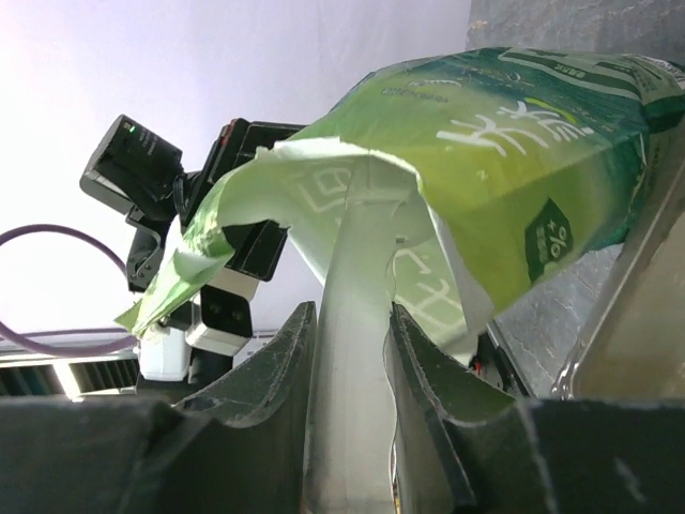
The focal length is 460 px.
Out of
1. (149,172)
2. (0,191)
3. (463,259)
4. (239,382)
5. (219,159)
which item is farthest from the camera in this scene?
(0,191)

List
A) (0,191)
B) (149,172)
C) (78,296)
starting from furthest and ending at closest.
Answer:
(78,296), (0,191), (149,172)

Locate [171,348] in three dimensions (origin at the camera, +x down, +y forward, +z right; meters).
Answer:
(0.109, 0.556, -0.203)

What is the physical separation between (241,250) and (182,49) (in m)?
0.513

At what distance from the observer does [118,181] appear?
347mm

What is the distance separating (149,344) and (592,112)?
521 millimetres

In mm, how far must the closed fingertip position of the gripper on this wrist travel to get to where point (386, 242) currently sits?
26

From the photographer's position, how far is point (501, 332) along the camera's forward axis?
575 millimetres

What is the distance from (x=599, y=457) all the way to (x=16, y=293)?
1105 mm

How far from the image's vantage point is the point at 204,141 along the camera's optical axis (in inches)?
30.54

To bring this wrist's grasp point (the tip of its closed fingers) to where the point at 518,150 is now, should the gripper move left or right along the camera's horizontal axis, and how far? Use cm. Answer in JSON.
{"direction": "right", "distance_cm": 5.1}

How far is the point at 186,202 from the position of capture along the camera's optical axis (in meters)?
0.354

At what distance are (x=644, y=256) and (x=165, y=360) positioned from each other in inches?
20.25

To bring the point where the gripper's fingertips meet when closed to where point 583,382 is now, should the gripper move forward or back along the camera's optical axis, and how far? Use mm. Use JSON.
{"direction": "forward", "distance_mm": 118}

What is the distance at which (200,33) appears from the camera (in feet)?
2.255

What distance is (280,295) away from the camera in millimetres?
964

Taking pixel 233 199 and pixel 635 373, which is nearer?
pixel 233 199

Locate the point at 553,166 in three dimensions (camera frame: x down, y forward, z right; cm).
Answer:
(-2.9, 14.5, 6.8)

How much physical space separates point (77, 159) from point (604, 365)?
2.682 feet

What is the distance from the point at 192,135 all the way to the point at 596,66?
676mm

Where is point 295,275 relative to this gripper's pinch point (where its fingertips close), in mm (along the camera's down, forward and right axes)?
(20, 792, -96)

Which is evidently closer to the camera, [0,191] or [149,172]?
[149,172]

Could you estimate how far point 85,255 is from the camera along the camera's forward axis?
881 mm

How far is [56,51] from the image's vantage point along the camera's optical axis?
68.6 cm

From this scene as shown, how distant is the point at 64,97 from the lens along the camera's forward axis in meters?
0.723

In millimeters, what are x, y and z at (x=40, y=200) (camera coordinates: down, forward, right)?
(-98, 813, -525)

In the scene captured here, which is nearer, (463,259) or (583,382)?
(463,259)
